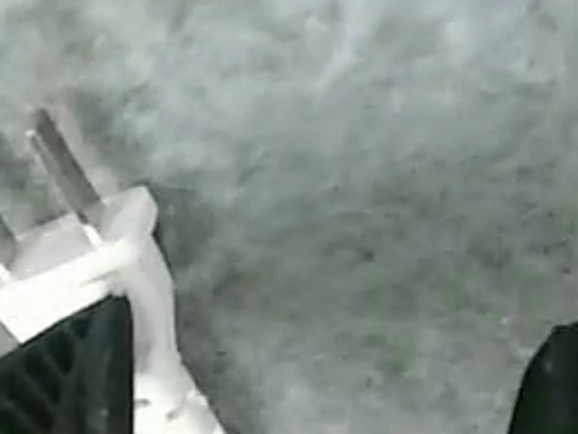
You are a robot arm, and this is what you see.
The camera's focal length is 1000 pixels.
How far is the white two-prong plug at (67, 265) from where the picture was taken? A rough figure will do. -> Around 122 mm.
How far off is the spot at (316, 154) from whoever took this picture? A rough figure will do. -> Around 126 mm.
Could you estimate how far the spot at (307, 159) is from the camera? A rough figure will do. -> Around 126 mm.
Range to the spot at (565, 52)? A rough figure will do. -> Around 121 mm.
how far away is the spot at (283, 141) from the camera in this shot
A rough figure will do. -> Around 125 mm.
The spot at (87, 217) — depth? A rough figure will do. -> Around 122 mm.
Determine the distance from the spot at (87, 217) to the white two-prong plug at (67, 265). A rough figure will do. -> Around 7 mm.
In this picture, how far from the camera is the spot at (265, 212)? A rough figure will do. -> Around 130 mm.
